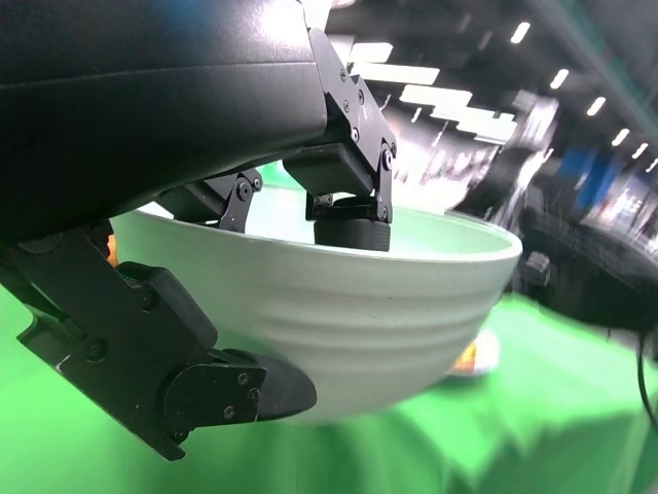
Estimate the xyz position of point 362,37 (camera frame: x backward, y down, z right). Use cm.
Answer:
(-530.0, -279.2, 34.3)

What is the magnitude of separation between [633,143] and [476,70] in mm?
2293

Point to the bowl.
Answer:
[339,298]

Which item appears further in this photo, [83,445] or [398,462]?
[398,462]

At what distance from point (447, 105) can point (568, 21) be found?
1588 millimetres

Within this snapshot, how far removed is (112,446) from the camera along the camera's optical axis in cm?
22.8

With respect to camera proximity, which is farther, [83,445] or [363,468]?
[363,468]

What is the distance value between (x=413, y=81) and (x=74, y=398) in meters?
5.68

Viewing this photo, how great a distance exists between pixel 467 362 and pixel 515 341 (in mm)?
192

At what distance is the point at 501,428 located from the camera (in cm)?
36.0

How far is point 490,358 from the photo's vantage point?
44.1 cm

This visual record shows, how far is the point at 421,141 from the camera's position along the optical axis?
544.4 centimetres

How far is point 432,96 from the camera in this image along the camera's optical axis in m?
5.36

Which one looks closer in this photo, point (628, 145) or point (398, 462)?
point (398, 462)

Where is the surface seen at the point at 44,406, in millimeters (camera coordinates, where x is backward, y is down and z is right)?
(-240, 96, -177)

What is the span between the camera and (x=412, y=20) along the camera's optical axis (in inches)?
202.73

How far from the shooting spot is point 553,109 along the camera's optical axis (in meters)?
5.26

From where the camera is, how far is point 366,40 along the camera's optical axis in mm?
5299
